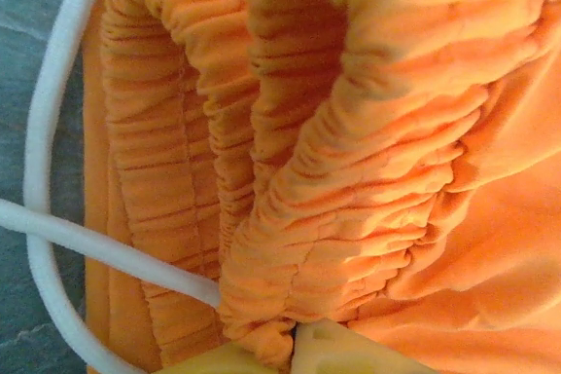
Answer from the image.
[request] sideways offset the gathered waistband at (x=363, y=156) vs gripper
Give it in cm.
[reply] Approximately 1.2 centimeters right.
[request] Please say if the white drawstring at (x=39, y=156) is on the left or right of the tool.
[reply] Easy: left.
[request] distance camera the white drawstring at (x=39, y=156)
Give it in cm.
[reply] About 7.5 centimeters from the camera.
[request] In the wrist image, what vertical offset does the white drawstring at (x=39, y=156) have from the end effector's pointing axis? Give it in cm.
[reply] A correction of 4.6 centimeters up.
